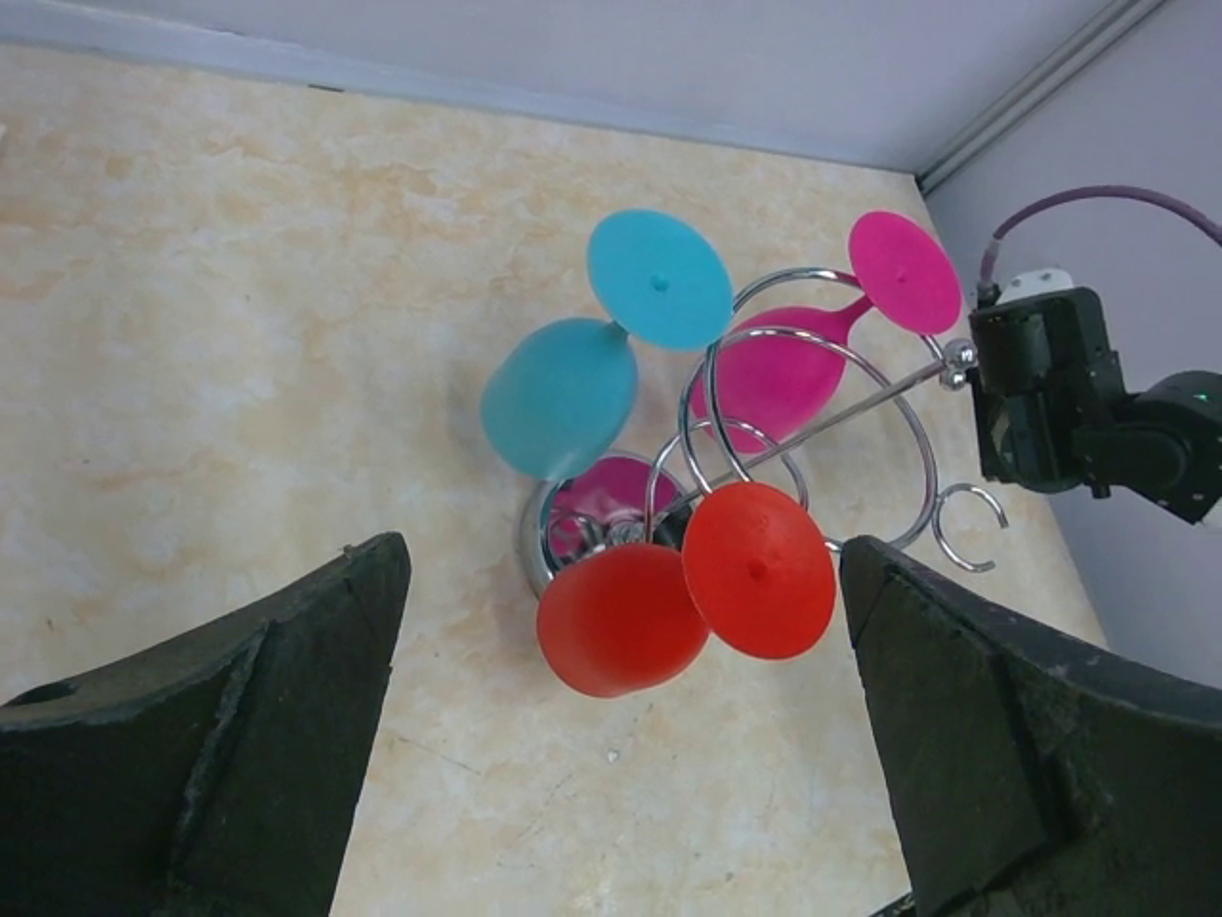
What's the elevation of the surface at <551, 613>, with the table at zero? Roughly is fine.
Its height is 10 cm.

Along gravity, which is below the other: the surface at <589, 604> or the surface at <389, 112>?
It's the surface at <389, 112>.

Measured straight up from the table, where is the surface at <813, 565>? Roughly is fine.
Its height is 24 cm.

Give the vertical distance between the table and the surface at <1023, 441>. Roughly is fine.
It's 22 cm up.

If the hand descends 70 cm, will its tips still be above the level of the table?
no

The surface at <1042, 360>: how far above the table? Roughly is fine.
It's 25 cm up.

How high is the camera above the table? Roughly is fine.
The camera is at 48 cm.

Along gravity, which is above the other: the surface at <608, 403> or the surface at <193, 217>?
It's the surface at <608, 403>.

